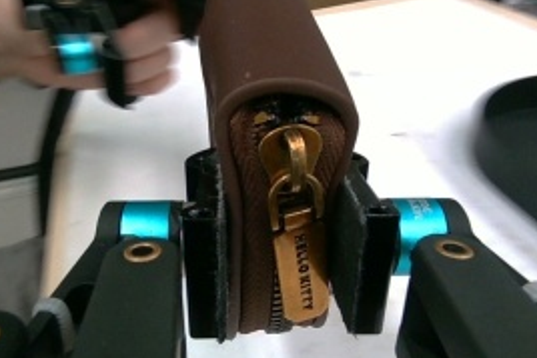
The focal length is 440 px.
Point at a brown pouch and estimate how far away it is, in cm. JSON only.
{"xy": [283, 121], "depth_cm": 8.7}
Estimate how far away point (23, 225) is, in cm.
134.5
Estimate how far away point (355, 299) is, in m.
0.09
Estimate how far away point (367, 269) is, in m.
0.09
